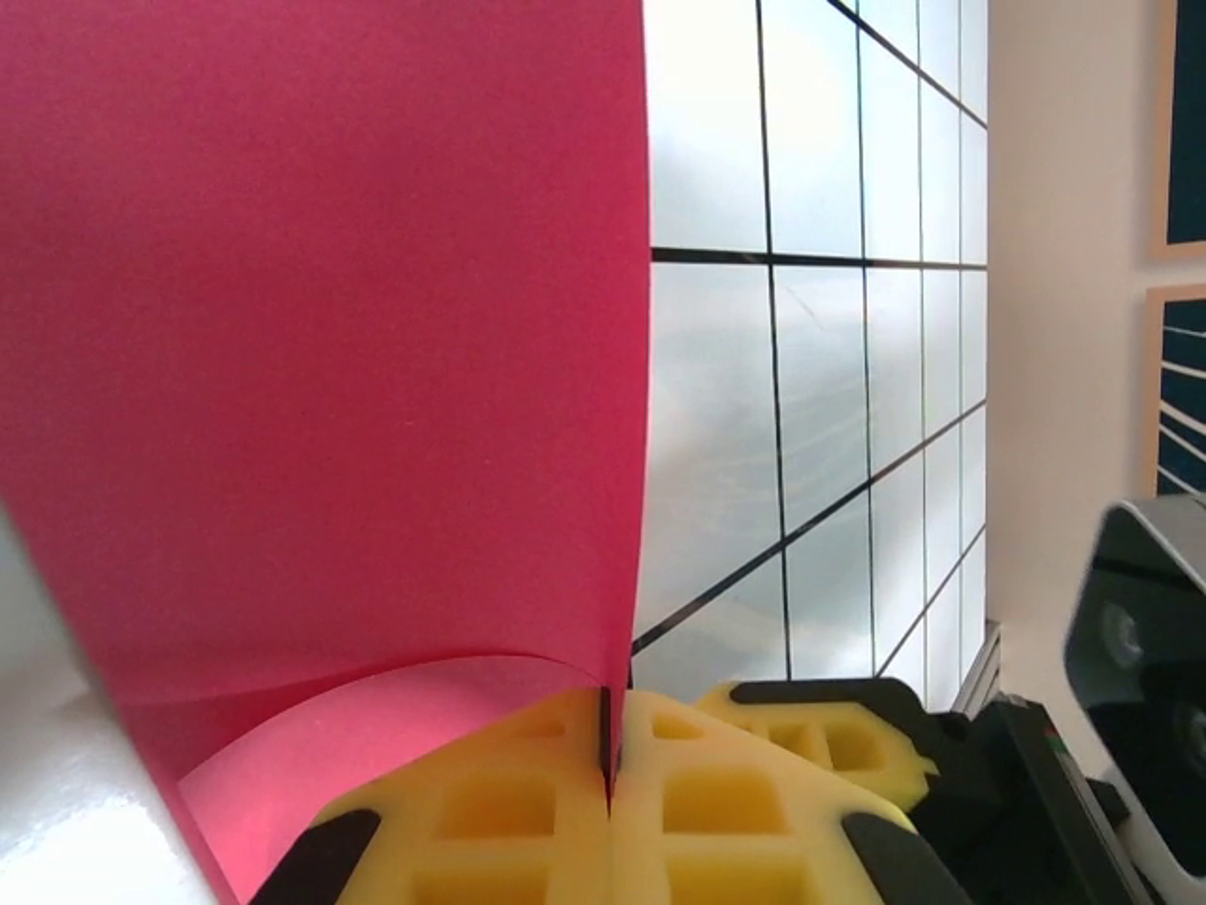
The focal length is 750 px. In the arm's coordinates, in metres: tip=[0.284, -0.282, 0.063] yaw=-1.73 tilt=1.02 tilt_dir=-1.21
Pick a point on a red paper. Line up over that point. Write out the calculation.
Red paper: at (321, 340)
Where the gripper would land: (357, 658)
Error right in the image ≈ -0.008 m
Error up in the image ≈ 0.051 m
Image right, in the arm's axes = (cos(yaw), sin(yaw)) = (cos(-1.73), sin(-1.73)) = (-0.159, -0.987)
Image up, in the arm's axes = (-sin(yaw), cos(yaw)) = (0.987, -0.159)
Move = error right × image right + error up × image up = -0.008 × (-0.159, -0.987) + 0.051 × (0.987, -0.159) = (0.052, 0.000) m
Goal = tip + move = (0.284, -0.282) + (0.052, 0.000) = (0.336, -0.282) m
Length of the move = √(0.052² + 0.000²) = 0.052 m
Lined up before moving (within 0.02 m)? 0.052 ≥ 0.02, so no
